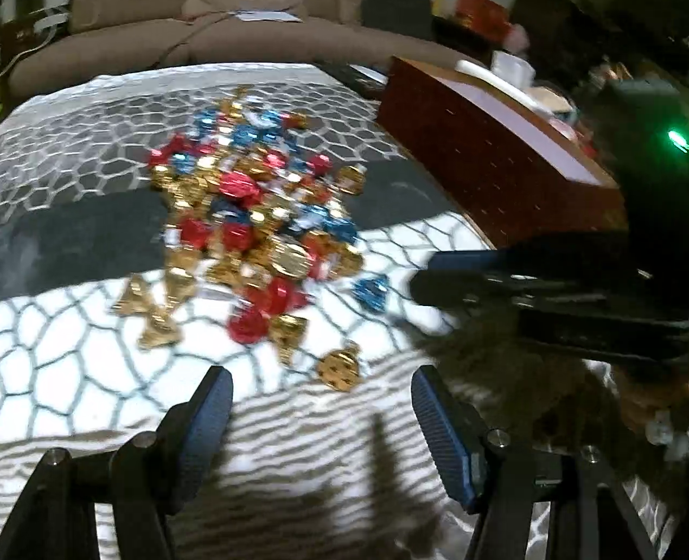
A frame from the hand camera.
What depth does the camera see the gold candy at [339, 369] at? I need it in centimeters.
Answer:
Maybe 16.5cm.
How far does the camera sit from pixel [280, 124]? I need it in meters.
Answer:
I'd estimate 0.276m.
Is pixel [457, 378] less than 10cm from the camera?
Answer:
No
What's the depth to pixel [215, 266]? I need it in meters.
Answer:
The depth is 0.180m.
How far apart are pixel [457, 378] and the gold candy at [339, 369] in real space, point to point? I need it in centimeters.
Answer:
About 7.1cm, straight-line.
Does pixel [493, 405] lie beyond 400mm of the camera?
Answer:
No
